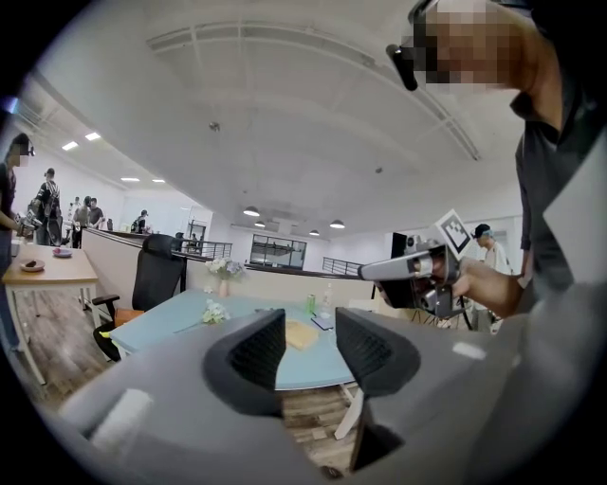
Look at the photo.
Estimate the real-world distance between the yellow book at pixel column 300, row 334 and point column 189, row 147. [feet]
12.2 feet
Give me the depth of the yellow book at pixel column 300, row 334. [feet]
2.0 feet
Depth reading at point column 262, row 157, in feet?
10.3 feet
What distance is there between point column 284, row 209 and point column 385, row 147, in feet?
14.2 feet
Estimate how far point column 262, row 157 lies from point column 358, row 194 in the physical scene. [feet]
9.6 feet
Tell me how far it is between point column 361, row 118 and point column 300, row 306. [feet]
9.7 feet
